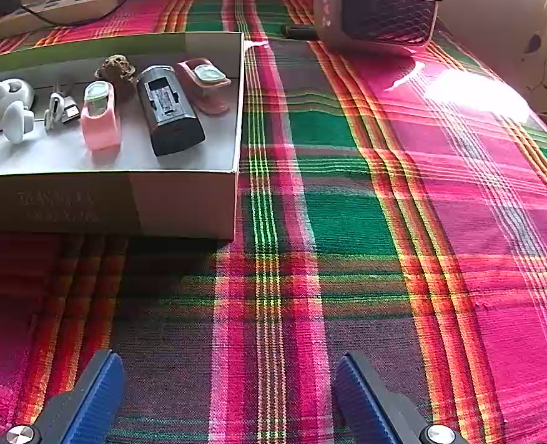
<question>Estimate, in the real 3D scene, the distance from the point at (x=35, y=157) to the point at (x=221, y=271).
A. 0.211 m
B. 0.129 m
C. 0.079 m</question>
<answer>B</answer>
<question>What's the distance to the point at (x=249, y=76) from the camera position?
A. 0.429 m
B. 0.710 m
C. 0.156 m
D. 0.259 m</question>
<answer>D</answer>
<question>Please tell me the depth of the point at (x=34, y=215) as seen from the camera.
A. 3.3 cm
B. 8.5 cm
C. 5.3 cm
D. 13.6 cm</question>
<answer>D</answer>
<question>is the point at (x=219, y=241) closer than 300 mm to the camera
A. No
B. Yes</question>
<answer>B</answer>
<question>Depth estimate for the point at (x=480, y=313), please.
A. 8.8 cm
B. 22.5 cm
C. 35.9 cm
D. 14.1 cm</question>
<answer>D</answer>
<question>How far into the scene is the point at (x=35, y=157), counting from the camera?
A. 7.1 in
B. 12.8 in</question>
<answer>A</answer>
